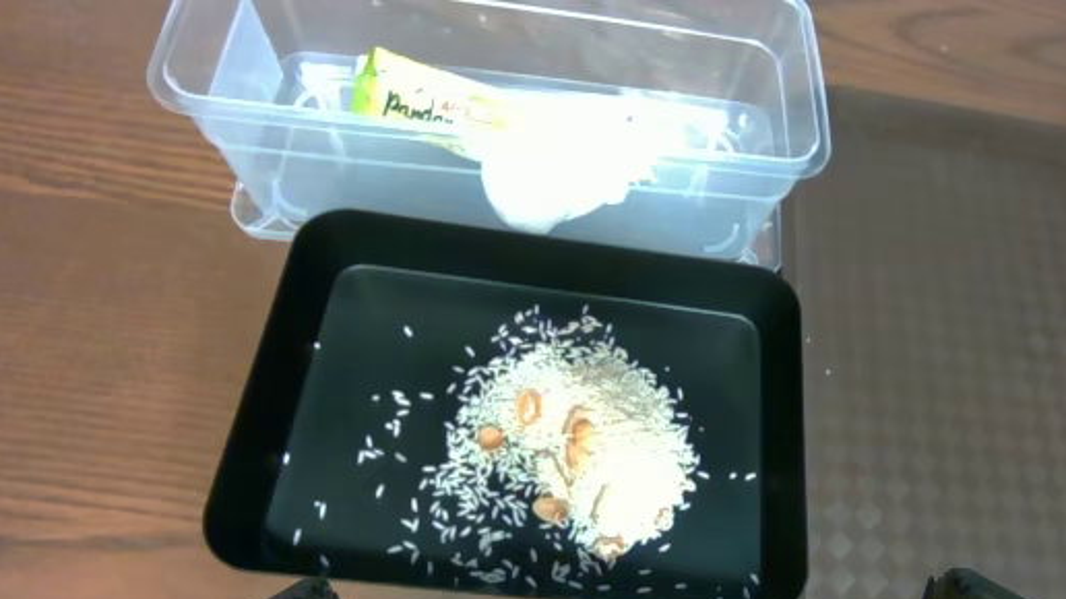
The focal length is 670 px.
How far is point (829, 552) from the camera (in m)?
0.355
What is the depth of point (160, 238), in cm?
37.6
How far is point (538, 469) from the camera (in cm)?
34.8
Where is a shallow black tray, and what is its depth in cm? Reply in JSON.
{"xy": [383, 271], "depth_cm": 38.3}
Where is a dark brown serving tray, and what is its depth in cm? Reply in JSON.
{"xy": [1033, 451], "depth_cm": 39.5}
